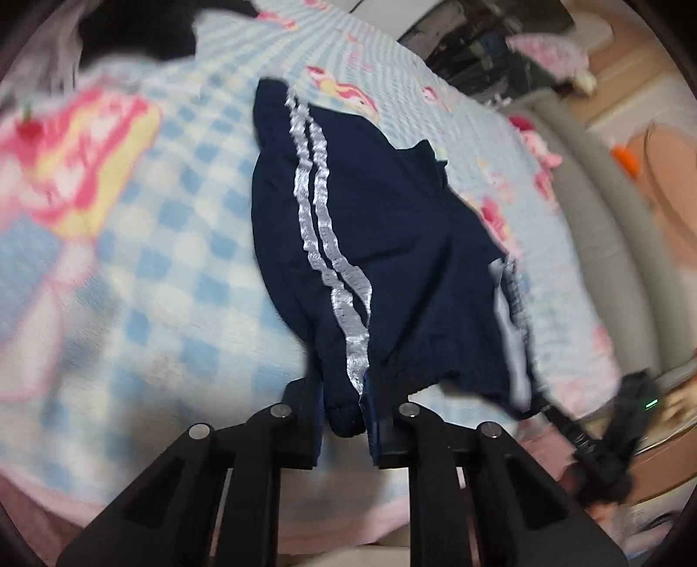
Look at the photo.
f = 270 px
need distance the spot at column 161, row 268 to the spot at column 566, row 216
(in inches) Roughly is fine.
45 inches
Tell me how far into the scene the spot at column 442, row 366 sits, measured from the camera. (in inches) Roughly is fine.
6 inches
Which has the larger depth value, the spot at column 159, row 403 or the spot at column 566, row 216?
The spot at column 566, row 216
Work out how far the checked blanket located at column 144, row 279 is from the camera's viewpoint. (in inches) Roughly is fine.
3 inches
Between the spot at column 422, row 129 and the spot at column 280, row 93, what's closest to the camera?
The spot at column 280, row 93
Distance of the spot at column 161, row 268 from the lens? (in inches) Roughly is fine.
4 inches
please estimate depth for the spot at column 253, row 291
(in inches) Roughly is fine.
5 inches
